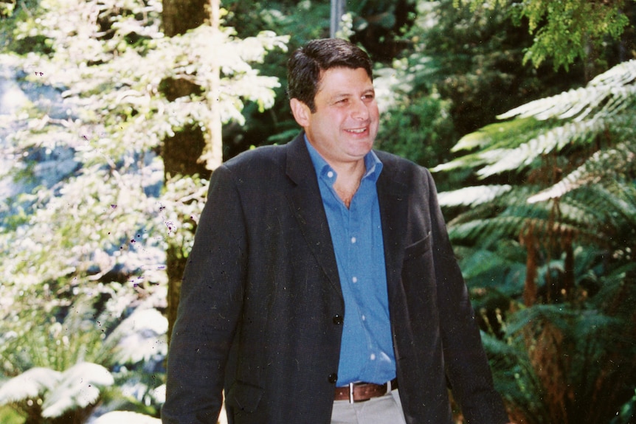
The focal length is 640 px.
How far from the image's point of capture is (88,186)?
4.14 metres

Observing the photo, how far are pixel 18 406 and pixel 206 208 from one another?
3831mm

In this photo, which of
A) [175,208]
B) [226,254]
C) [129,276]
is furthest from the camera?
[129,276]

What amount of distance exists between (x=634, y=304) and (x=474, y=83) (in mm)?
4362

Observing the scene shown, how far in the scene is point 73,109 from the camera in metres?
4.21

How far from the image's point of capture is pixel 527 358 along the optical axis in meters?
4.25

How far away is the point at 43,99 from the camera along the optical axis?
4.91m

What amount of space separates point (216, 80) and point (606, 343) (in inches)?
116

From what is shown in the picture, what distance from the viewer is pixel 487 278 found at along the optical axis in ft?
20.8

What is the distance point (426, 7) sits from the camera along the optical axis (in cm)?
888

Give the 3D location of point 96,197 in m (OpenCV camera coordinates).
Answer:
(-1.54, -0.10, 4.44)

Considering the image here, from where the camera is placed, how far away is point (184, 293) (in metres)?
1.60

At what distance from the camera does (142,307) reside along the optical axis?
5.50 meters

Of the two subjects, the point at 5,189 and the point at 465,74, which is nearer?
the point at 5,189

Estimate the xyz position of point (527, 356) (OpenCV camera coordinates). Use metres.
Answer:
(1.41, 0.97, 4.29)

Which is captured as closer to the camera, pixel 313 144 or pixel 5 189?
pixel 313 144

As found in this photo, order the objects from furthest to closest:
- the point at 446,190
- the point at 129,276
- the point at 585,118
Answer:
the point at 446,190 > the point at 129,276 > the point at 585,118

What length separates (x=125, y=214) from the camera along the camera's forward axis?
4086 mm

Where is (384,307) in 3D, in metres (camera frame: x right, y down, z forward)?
(0.18, 0.26, 1.71)

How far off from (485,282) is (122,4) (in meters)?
4.13

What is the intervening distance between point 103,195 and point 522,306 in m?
3.50

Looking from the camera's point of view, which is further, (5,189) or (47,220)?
(5,189)

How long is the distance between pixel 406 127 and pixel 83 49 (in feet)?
15.2
